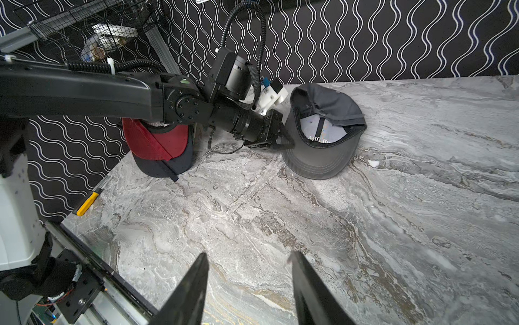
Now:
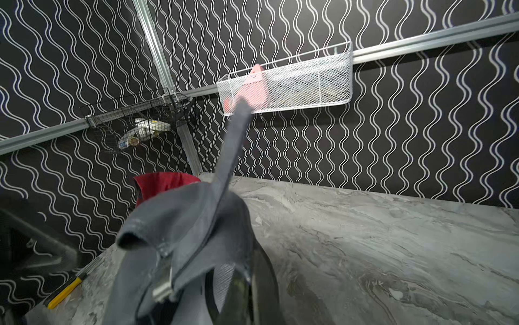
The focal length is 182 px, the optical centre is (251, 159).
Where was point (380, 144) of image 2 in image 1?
[381, 19]
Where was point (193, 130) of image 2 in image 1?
[168, 38]
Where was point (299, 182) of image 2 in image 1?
[291, 83]
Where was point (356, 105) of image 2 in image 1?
out of view
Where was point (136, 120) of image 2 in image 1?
[93, 26]
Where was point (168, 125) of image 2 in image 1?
[133, 29]
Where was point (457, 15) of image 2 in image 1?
out of view
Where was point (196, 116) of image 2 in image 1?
[166, 16]
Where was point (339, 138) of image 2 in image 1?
[335, 19]
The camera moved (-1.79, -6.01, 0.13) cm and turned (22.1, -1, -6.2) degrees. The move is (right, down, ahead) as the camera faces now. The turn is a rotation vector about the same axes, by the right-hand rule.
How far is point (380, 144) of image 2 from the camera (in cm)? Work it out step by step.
In image 1: (381, 19)
Lens distortion: small, but non-square pixels can throw off triangulation
Depth ≈ 56.9 cm
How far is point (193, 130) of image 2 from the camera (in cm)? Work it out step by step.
In image 1: (168, 38)
Lens distortion: small, but non-square pixels can throw off triangulation
Depth ≈ 94.8 cm
